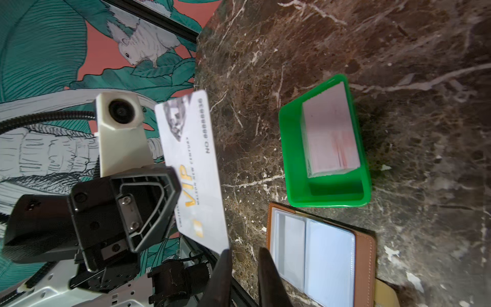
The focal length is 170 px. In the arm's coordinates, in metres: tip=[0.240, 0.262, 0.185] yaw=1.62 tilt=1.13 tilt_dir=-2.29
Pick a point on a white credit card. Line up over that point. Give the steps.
White credit card: pixel (183, 114)
Going straight down, the gripper lands at: (371, 227)
Error right in the picture ≈ -0.016 m
Error up in the picture ≈ 0.077 m
Picture right, in the arm's axes = (cos(yaw), sin(yaw)) = (cos(1.62), sin(1.62)) = (-0.049, 0.999)
Picture up, in the arm's axes = (-sin(yaw), cos(yaw)) = (-0.999, -0.049)
Move = error right * picture right + error up * picture up = -0.016 * (-0.049, 0.999) + 0.077 * (-0.999, -0.049) = (-0.076, -0.020) m
Target = tip + move = (0.240, 0.262) + (-0.076, -0.020) = (0.164, 0.242) m
Distance to move = sqrt((-0.076)^2 + (-0.020)^2) = 0.079 m
Already lined up (within 0.02 m)? 0.079 >= 0.02, so no
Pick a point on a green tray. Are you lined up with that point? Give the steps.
Green tray: pixel (345, 190)
Going straight down, the gripper lands at: (371, 227)
Error right in the picture ≈ -0.020 m
Error up in the picture ≈ 0.038 m
Picture right, in the arm's axes = (cos(yaw), sin(yaw)) = (cos(1.62), sin(1.62)) = (-0.049, 0.999)
Picture up, in the arm's axes = (-sin(yaw), cos(yaw)) = (-0.999, -0.049)
Move = error right * picture right + error up * picture up = -0.020 * (-0.049, 0.999) + 0.038 * (-0.999, -0.049) = (-0.037, -0.022) m
Target = tip + move = (0.240, 0.262) + (-0.037, -0.022) = (0.203, 0.240) m
Distance to move = sqrt((-0.037)^2 + (-0.022)^2) = 0.043 m
Lined up (within 0.02 m)? 0.043 >= 0.02, so no
